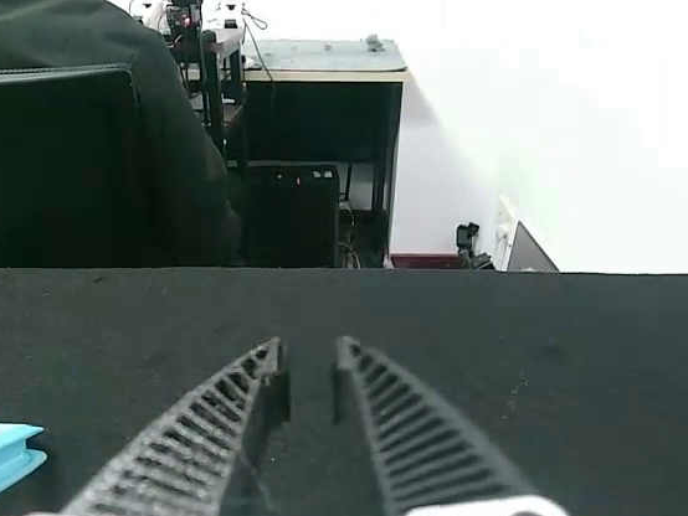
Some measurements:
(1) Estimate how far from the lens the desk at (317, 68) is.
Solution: 126.0 centimetres
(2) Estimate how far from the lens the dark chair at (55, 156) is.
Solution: 55.1 centimetres
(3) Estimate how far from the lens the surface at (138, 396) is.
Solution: 31.9 centimetres
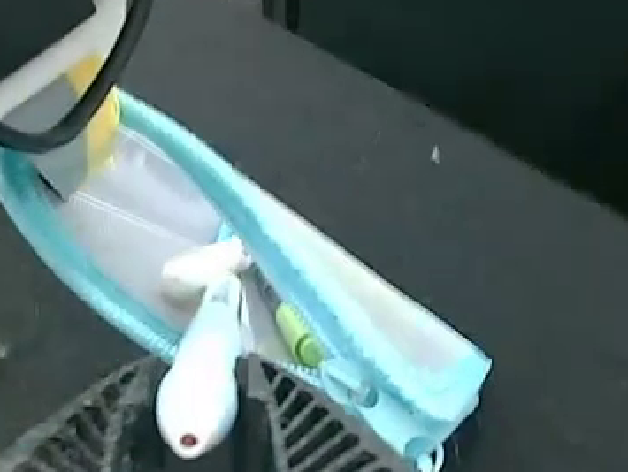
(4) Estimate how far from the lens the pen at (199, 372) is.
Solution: 12.6 centimetres
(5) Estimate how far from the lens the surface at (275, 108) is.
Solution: 46.6 centimetres
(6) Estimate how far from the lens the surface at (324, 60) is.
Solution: 52.3 centimetres
